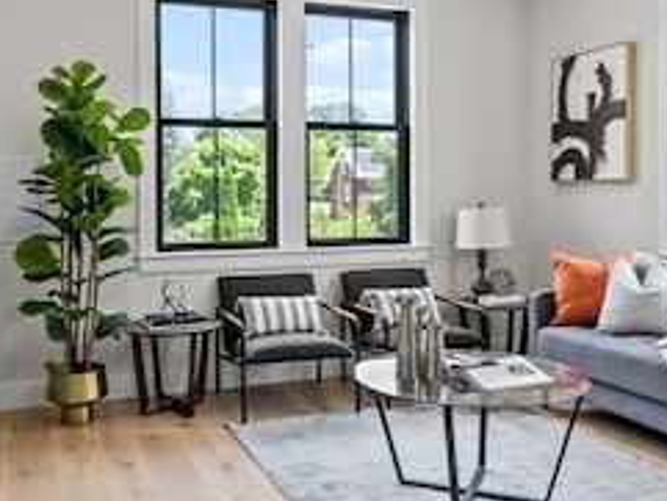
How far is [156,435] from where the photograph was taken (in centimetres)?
393

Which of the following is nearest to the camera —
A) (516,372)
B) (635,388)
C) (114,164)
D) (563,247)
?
(516,372)

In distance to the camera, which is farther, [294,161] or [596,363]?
[294,161]

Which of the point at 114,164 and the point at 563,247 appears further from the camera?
the point at 563,247

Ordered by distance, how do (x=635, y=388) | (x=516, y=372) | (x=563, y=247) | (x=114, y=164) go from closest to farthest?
(x=516, y=372) < (x=635, y=388) < (x=114, y=164) < (x=563, y=247)

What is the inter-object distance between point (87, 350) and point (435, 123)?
2.77 meters

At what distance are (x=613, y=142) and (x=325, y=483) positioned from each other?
9.56ft

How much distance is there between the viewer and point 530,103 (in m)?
5.69

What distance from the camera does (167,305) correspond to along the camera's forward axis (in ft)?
14.7

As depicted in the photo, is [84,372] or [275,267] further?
[275,267]

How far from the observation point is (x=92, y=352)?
4515 millimetres

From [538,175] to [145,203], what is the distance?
2.79m

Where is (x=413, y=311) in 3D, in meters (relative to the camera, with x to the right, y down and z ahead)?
(0.30, 0.22, 3.05)

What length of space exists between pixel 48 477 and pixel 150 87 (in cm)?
231

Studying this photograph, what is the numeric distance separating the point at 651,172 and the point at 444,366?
243 centimetres

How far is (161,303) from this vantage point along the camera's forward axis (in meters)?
4.67

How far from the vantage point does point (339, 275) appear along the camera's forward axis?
5.17 meters

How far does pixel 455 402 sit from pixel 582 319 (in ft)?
6.43

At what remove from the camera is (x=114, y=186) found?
405 centimetres

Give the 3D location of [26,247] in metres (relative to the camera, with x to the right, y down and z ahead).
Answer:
(-1.59, -0.02, 3.95)

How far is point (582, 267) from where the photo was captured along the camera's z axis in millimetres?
4492

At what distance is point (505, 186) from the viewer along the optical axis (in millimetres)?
5673

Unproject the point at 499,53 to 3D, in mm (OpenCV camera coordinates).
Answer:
(1171, -1421, 5594)
